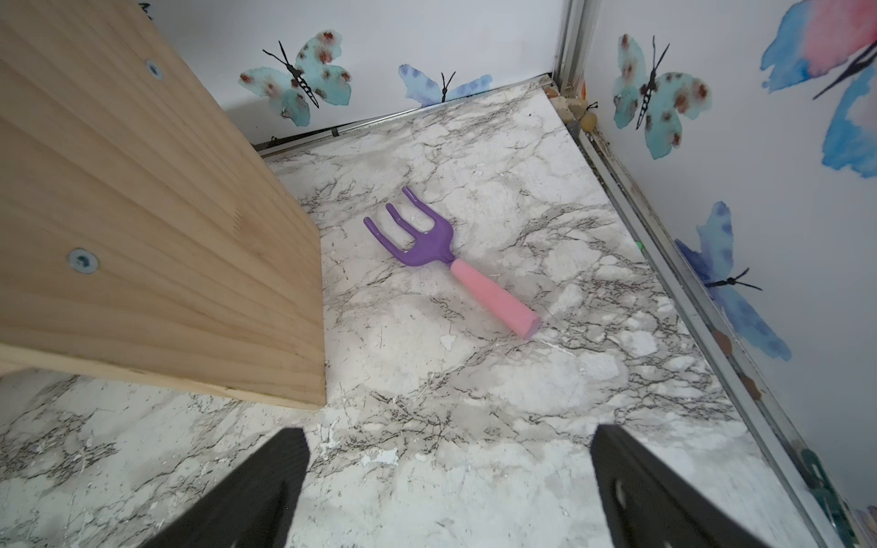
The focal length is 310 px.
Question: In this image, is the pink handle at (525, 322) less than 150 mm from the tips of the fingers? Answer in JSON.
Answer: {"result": false}

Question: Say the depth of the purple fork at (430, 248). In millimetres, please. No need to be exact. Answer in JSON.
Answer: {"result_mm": 343}

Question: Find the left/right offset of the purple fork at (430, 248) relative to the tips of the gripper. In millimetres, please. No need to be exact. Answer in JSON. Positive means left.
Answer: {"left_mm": 14}

